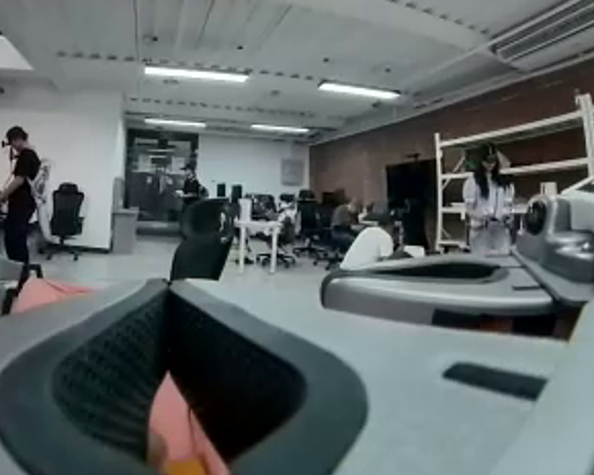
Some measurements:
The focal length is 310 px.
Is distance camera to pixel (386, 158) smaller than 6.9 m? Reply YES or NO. YES.
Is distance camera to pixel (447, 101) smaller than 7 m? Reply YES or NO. YES.
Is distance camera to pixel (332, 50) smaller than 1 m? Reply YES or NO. NO.
